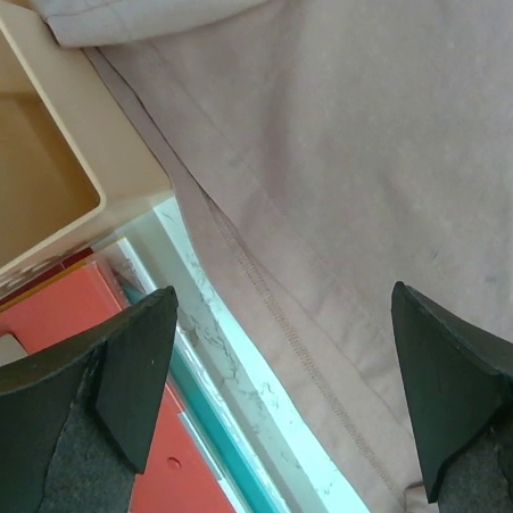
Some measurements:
Which way should I jog the tool to line it up with the beige compartment organiser near (x=32, y=157), left or right? Tell me briefly. Hmm, left.
Does the TCP fall short of the beige compartment organiser near (x=32, y=157) after 5.8 centimeters along its heading? yes
